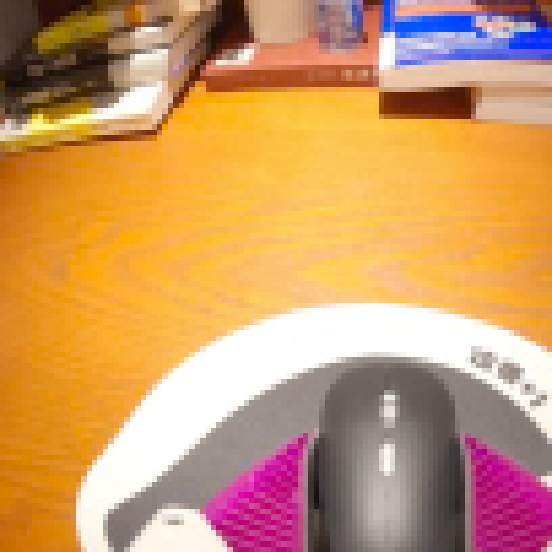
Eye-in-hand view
<question>What is the distance between the camera and the spot at (51,506)? Give it in millimetres. Just the number.</question>
<answer>209</answer>
<question>Report the depth value at the spot at (143,408). Give it in millimetres. Just the number.</question>
<answer>233</answer>
<question>Estimate the distance between the camera and the spot at (359,159). Give it in millimetres. Just the number.</question>
<answer>321</answer>
